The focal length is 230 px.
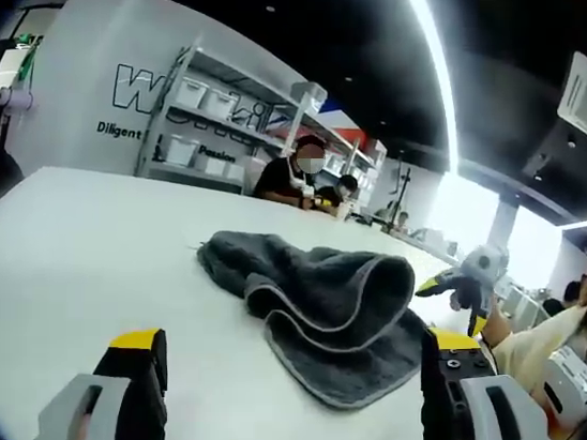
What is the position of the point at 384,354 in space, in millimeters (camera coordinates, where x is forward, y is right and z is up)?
(225, 111, -163)

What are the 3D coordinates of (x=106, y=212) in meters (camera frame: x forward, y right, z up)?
(0.347, -0.380, 0.022)

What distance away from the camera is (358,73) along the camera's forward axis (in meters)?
2.696

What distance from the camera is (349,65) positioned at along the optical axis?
2.565 meters

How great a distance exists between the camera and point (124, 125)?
172.0 centimetres

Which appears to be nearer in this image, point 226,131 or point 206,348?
point 206,348

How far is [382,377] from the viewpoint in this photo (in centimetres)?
18.3

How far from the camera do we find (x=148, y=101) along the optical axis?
1.803 metres

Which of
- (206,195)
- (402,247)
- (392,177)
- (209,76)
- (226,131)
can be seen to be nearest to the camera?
(206,195)

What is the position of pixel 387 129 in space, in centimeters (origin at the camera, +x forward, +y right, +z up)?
(433.3, 201.0, 198.8)

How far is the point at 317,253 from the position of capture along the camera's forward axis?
0.349 meters

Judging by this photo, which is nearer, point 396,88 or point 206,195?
point 206,195

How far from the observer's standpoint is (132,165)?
194.4cm

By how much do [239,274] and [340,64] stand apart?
331.8 centimetres

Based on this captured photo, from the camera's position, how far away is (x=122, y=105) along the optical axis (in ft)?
5.280

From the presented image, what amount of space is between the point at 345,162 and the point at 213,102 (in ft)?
8.687

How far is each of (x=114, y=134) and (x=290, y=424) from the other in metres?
2.627

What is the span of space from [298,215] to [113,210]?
86.9 centimetres

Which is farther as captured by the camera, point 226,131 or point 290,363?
point 226,131

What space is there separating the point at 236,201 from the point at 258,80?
1837 millimetres

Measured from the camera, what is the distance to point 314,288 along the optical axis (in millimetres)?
258

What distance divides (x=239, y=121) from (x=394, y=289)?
2992 millimetres

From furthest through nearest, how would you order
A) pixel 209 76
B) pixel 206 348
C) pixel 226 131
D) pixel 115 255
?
pixel 226 131 > pixel 209 76 > pixel 115 255 > pixel 206 348
